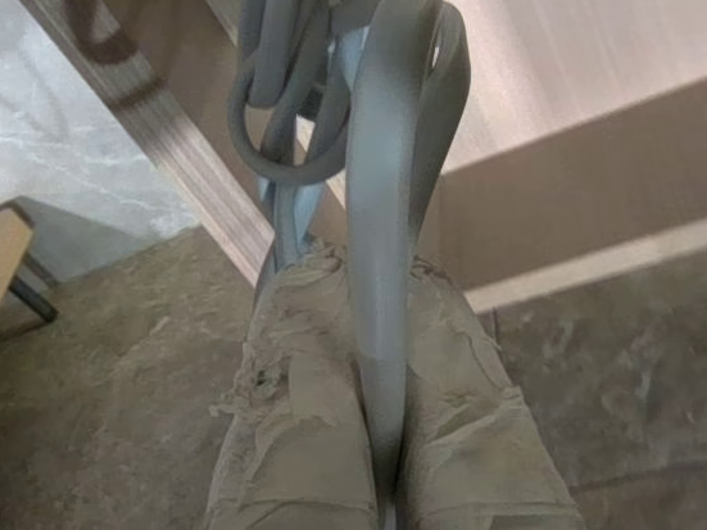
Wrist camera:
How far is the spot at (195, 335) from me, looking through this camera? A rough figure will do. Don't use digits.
Thirty-two inches
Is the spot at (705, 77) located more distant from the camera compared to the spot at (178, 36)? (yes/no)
Yes
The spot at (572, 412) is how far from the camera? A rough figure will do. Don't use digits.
Twenty-one inches
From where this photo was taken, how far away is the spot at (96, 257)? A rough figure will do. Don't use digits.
Thirty-nine inches
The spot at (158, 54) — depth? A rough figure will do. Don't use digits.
Thirteen inches
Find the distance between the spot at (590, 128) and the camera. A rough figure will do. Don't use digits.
Twenty inches
